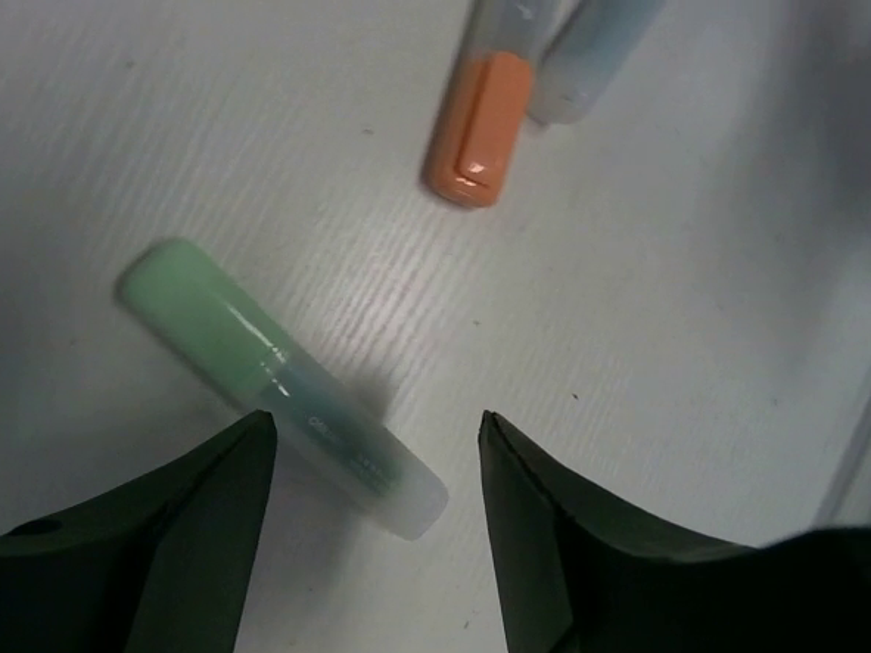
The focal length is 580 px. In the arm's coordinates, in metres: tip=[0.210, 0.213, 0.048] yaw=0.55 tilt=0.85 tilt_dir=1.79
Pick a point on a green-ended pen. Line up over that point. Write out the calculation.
Green-ended pen: at (174, 288)
Going straight down, the gripper lands at: (346, 408)
Error right in the picture ≈ -0.049 m
Error up in the picture ≈ 0.036 m
Picture right, in the arm's axes = (cos(yaw), sin(yaw)) = (cos(0.55), sin(0.55)) = (0.853, 0.523)
Picture up, in the arm's axes = (-sin(yaw), cos(yaw)) = (-0.523, 0.853)
Move = error right × picture right + error up × picture up = -0.049 × (0.853, 0.523) + 0.036 × (-0.523, 0.853) = (-0.061, 0.005) m
Target = tip + move = (0.210, 0.213) + (-0.061, 0.005) = (0.149, 0.218) m
Length of the move = √((-0.061)² + 0.005²) = 0.061 m
Already lined up (within 0.02 m)? 0.061 ≥ 0.02, so no
